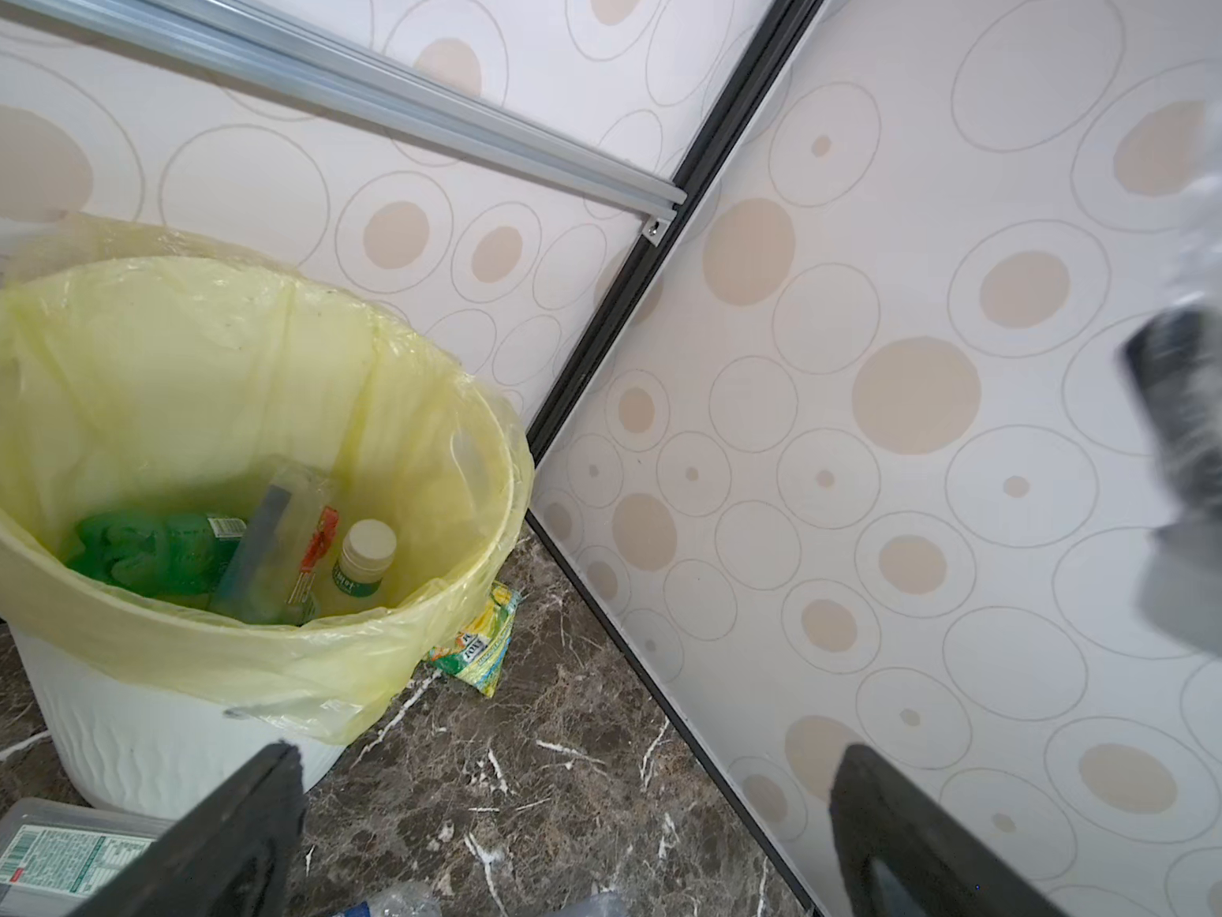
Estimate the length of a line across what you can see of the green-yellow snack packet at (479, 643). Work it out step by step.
Real size ≈ 11.1 cm
Opposite edges: (459, 679), (511, 589)
Size in pixels = sqrt((511 - 459)^2 + (679 - 589)^2) = 104 px
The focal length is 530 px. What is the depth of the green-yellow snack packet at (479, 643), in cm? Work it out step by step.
Distance from the camera = focal length * real size / size in pixels = 530 * 11.1 / 104 = 56.6 cm
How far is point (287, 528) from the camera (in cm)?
41.7
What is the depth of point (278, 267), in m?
0.362
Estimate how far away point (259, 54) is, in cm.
27.9
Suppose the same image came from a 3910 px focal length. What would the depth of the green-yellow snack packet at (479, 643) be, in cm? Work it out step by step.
Distance from the camera = focal length * real size / size in pixels = 3910 * 11.1 / 104 = 417.3 cm
